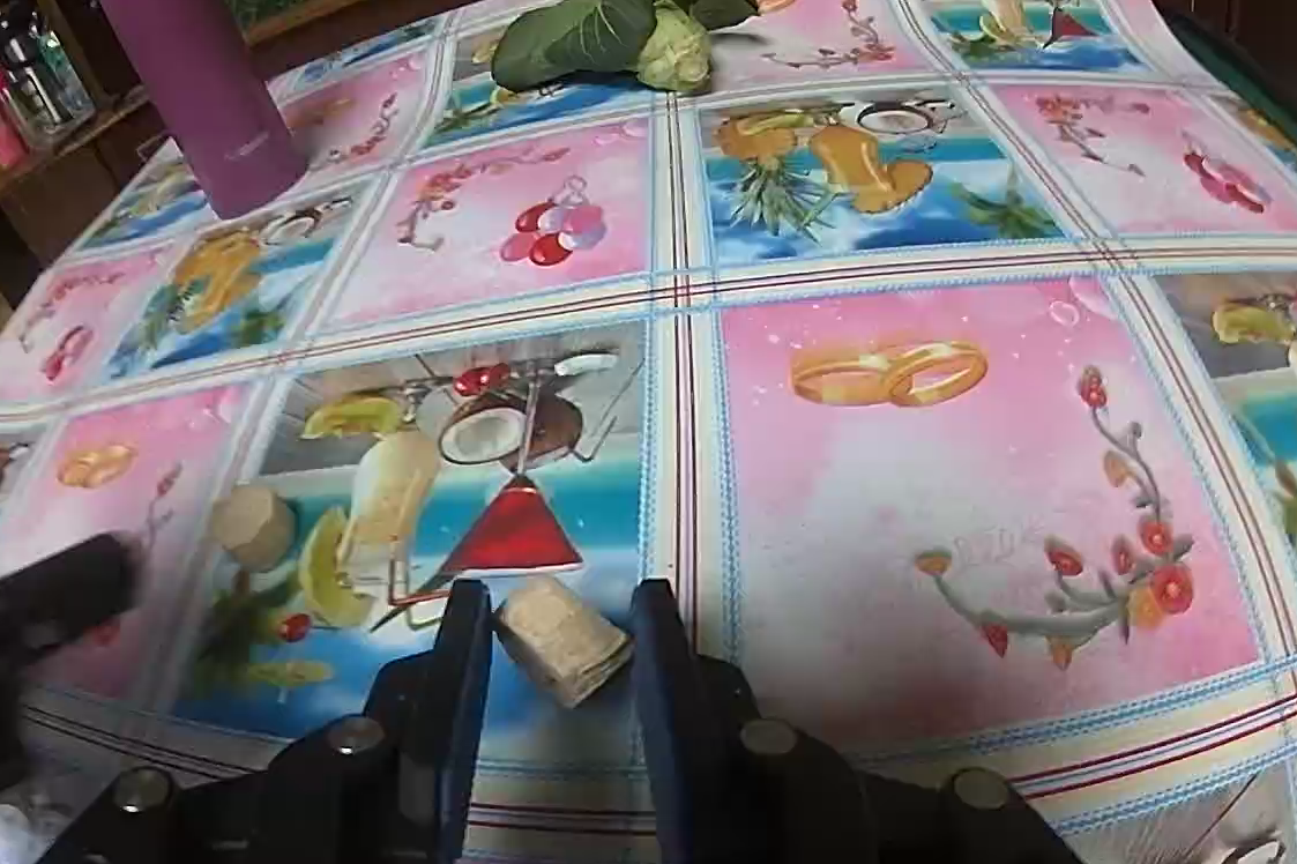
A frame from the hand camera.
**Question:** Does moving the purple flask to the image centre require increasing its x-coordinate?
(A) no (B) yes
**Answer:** (B) yes

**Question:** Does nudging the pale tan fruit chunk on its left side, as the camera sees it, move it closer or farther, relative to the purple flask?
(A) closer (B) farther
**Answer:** (B) farther

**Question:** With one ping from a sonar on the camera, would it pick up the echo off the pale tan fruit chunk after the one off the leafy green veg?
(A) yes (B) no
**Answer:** (B) no

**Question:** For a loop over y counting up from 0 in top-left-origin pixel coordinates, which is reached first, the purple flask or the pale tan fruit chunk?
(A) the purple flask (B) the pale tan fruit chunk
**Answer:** (A) the purple flask

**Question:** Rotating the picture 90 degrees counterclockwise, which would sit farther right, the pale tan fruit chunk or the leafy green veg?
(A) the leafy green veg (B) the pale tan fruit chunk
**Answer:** (B) the pale tan fruit chunk

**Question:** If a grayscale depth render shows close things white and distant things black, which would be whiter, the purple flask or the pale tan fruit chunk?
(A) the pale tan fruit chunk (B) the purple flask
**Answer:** (A) the pale tan fruit chunk

